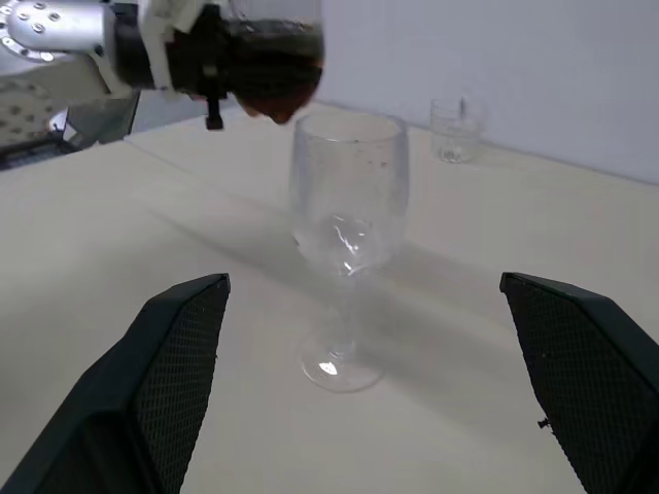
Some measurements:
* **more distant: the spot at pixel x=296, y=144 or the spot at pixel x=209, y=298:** spot at pixel x=296, y=144
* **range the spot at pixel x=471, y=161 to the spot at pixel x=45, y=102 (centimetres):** 54.4
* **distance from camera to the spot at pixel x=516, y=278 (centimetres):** 9.9
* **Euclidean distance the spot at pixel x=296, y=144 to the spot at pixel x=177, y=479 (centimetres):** 16.4
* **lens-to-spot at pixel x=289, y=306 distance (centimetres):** 36.2
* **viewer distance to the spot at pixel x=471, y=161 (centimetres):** 62.2
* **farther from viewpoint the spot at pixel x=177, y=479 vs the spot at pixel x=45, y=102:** spot at pixel x=45, y=102
